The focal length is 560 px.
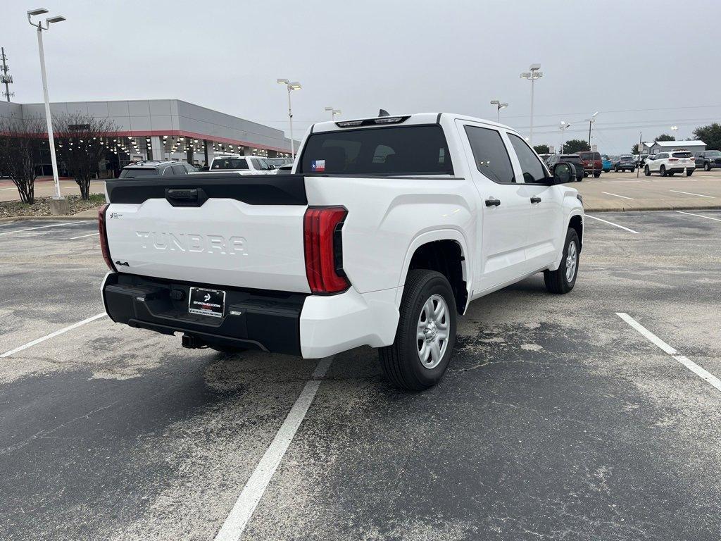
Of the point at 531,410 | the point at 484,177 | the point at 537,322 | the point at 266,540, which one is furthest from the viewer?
the point at 537,322

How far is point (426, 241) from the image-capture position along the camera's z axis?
3600 mm

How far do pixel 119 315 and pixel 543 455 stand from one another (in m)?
2.88

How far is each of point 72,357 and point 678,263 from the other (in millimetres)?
8587

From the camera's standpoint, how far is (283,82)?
36000 mm

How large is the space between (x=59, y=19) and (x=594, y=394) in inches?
852

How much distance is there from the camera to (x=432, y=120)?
4.57 metres

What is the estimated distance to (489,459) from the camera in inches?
120

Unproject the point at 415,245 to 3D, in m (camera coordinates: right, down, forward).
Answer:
(0.35, -0.16, 3.51)

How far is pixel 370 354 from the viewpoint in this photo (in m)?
4.77

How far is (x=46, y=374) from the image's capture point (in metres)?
4.54

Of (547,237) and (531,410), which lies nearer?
(531,410)

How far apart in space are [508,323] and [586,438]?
238cm

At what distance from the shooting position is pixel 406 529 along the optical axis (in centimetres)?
248

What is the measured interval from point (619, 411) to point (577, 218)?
3842 millimetres

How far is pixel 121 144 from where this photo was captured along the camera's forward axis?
4809 cm

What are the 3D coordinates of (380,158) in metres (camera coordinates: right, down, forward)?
(0.17, -0.96, 4.81)

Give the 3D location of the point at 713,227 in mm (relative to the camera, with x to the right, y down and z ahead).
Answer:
(8355, -1008, 13164)

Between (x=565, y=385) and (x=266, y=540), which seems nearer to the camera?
(x=266, y=540)

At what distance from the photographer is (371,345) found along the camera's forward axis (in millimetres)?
3365

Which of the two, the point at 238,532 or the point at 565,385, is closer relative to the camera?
the point at 238,532

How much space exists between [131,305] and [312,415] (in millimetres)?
1416

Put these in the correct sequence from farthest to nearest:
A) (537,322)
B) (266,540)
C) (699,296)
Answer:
1. (699,296)
2. (537,322)
3. (266,540)
